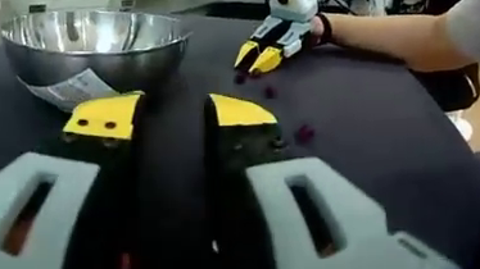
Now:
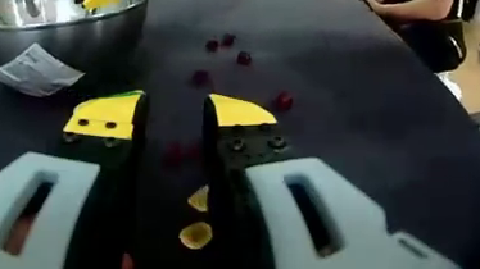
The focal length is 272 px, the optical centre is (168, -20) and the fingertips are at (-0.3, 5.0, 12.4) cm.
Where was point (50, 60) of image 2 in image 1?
[100, 85]
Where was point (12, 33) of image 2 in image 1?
[57, 56]
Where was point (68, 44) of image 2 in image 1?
[117, 72]
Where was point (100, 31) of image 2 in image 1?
[145, 62]
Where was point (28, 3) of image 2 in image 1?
[69, 25]
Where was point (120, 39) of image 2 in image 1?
[162, 69]
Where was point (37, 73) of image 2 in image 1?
[85, 94]
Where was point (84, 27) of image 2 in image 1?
[131, 58]
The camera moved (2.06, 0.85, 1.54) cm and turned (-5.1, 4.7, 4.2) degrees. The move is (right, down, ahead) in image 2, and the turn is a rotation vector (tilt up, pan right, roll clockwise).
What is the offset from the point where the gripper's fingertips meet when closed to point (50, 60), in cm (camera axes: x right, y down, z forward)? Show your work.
Match in image 1: (100, 85)
Lens distortion: too large to triangulate
Depth ~ 17.4 cm
Right of the camera ~ -8.4 cm
Down from the camera ~ 5.7 cm
From the fingertips = (right, down, depth) - fingertips = (-8.4, 5.7, 17.4) - (-0.3, 5.0, 12.4) = (-8.1, 0.7, 5.0) cm
Would closing now pinch that exact spot? no
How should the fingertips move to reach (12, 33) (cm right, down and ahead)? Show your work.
Match in image 1: (57, 56)
Lens distortion: too large to triangulate
Depth ~ 15.8 cm
Right of the camera ~ -10.5 cm
Down from the camera ~ 3.6 cm
From the fingertips = (right, down, depth) - fingertips = (-10.5, 3.6, 15.8) - (-0.3, 5.0, 12.4) = (-10.2, -1.4, 3.4) cm
Would closing now pinch that exact spot? no
